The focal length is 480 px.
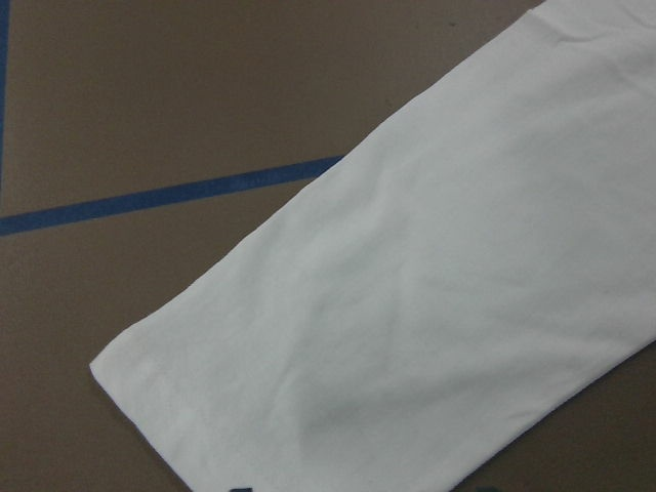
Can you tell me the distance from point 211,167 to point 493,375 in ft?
0.53

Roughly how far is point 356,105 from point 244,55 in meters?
0.07

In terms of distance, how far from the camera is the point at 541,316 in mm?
208

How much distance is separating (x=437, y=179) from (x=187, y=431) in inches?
6.28

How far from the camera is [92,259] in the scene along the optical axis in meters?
0.22

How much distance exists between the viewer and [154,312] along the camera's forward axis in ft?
0.69

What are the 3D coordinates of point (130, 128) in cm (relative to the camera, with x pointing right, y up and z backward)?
(-10.2, 6.2, -24.7)

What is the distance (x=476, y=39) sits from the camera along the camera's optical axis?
0.27 metres

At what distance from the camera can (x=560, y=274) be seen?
0.710 ft

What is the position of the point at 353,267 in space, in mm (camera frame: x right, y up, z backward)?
(11, -8, -217)

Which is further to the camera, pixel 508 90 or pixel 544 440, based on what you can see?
pixel 508 90

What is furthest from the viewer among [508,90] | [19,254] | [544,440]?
[508,90]

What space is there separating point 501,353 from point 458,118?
0.12 metres

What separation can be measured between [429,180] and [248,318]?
11.0 cm

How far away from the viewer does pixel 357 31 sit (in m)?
0.28

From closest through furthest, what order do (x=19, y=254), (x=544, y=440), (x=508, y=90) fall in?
(x=544, y=440)
(x=19, y=254)
(x=508, y=90)

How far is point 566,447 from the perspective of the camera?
0.618 ft

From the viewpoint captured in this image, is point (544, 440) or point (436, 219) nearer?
point (544, 440)

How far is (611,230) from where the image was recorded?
22.5 cm

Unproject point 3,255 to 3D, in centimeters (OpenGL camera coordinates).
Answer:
(-14.9, -0.3, -21.8)

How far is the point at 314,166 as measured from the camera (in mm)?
239

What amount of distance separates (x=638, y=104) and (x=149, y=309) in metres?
0.27

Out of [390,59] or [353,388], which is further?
[390,59]
